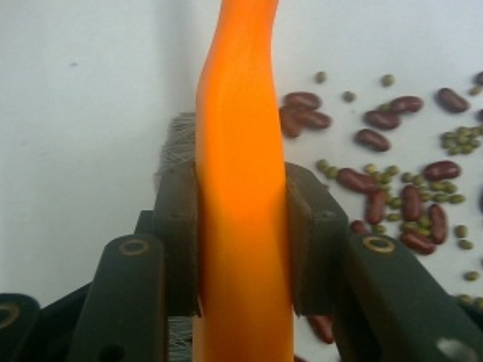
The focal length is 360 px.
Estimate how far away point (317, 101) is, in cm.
16.2
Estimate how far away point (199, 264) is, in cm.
8.9
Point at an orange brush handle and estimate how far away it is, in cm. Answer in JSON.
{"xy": [243, 330], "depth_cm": 8.3}
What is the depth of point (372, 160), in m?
0.157
